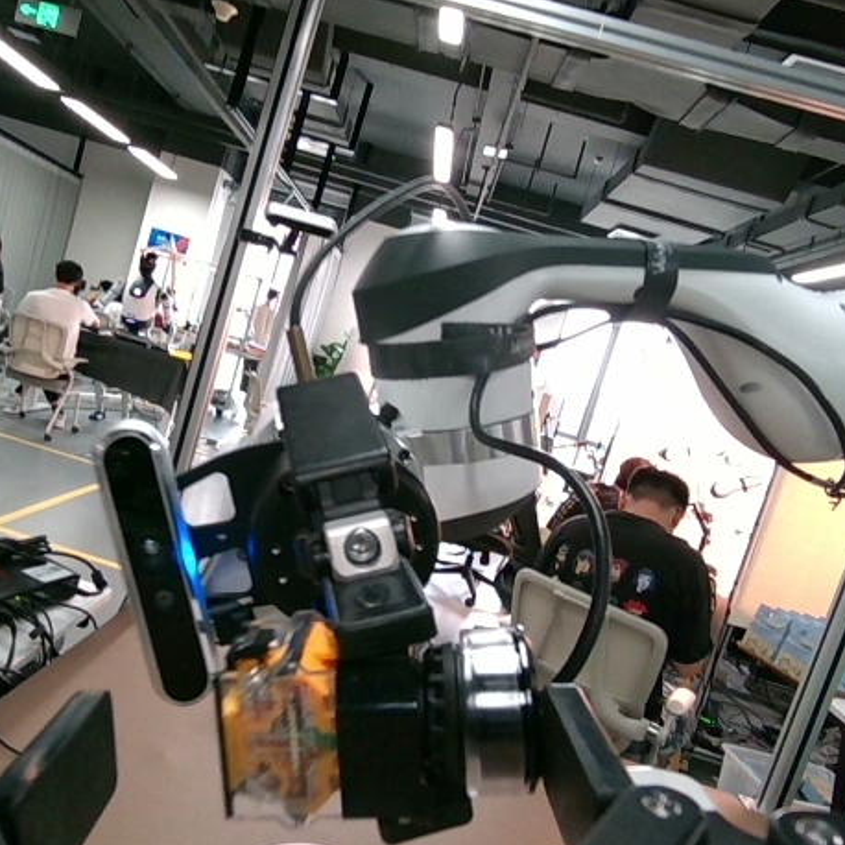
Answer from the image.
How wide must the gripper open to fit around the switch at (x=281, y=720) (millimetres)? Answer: 28 mm
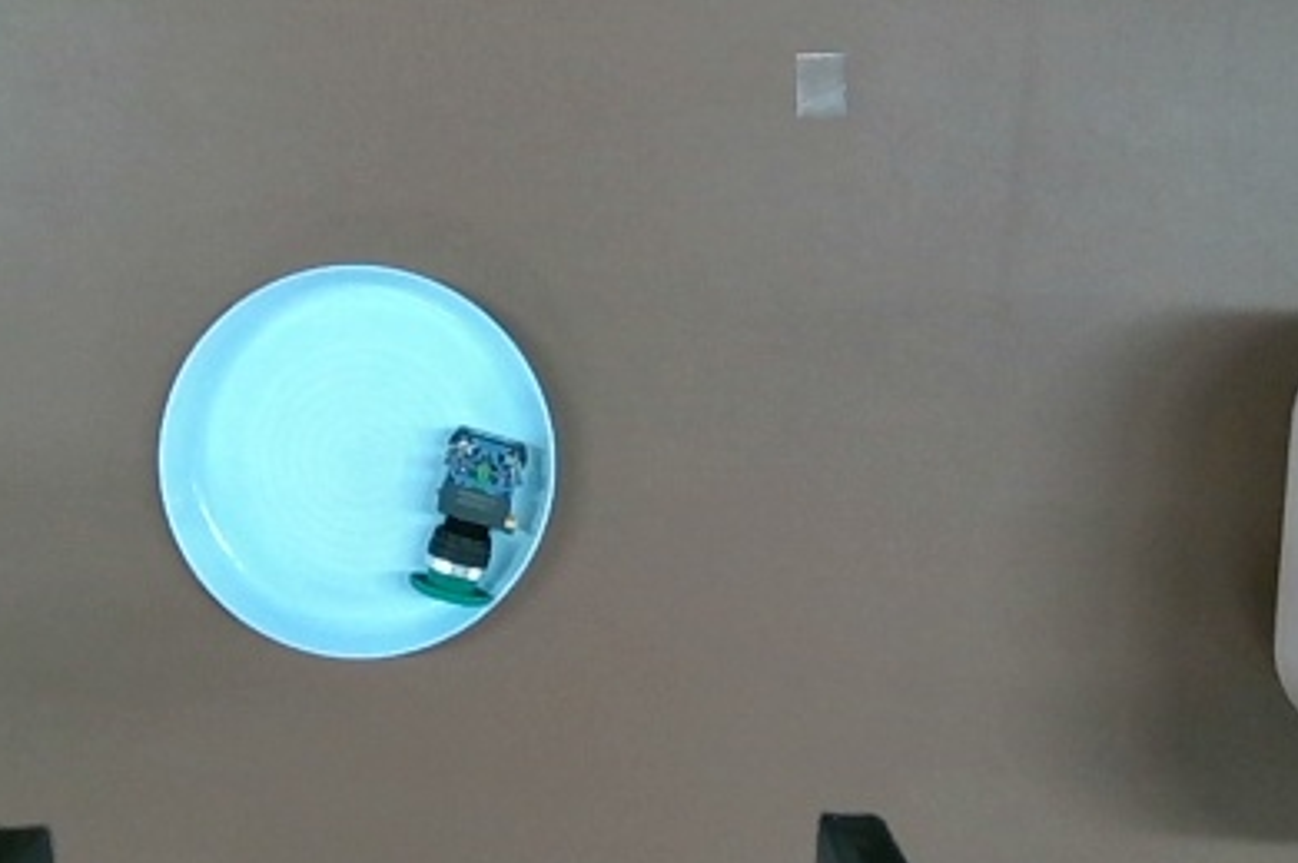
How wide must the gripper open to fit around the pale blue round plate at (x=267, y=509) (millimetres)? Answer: 186 mm
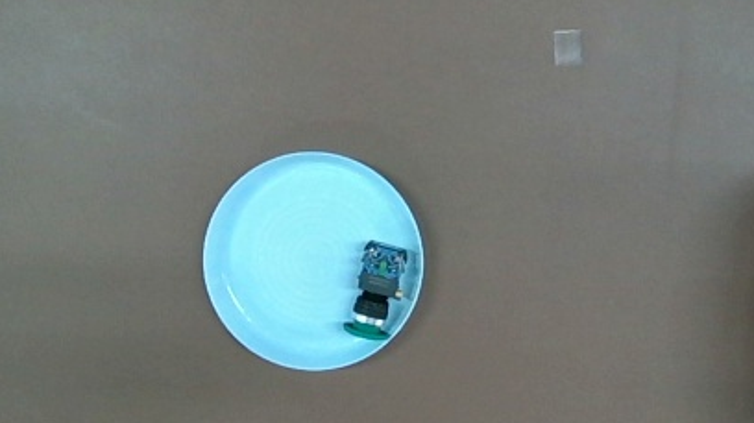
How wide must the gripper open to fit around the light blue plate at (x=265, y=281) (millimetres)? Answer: 185 mm
